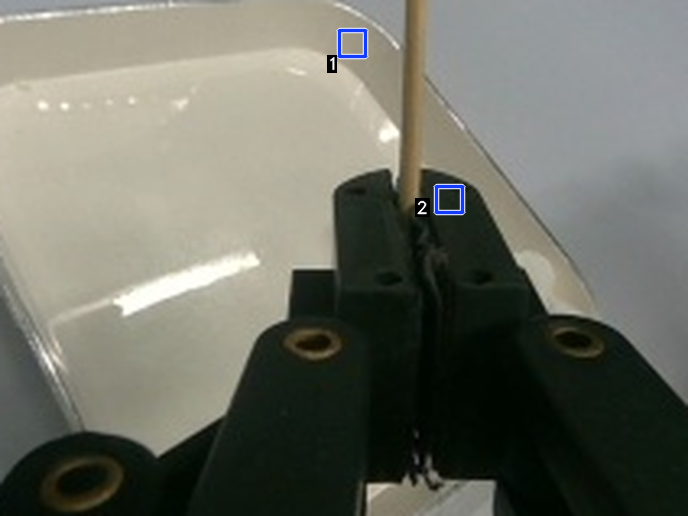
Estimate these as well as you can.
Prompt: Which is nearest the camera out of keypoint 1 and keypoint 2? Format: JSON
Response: {"estimate": "keypoint 2"}

